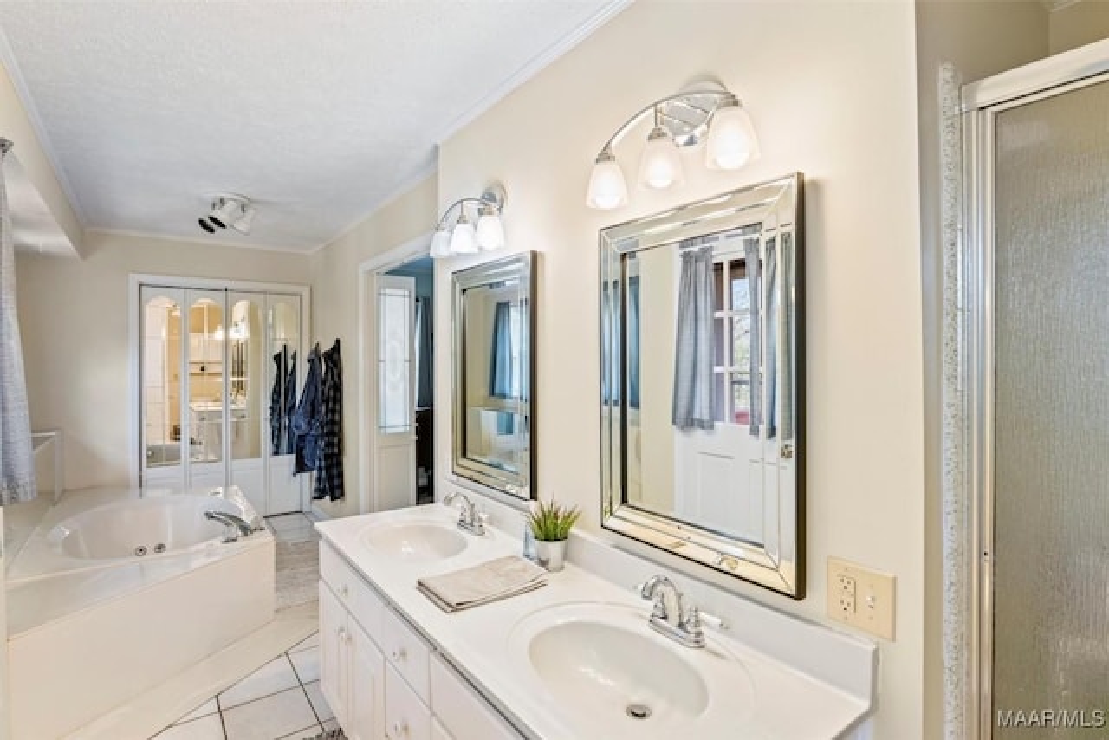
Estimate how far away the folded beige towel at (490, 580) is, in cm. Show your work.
Opposite edges: (428, 597), (543, 567)
Physical span ~ 31.7 cm
Apparent span = sqrt((543 - 428)**2 + (597 - 567)**2) = 119 px
Focal length ~ 580 px
Depth = focal length * physical span / apparent span = 580 * 31.7 / 119 = 154.5 cm
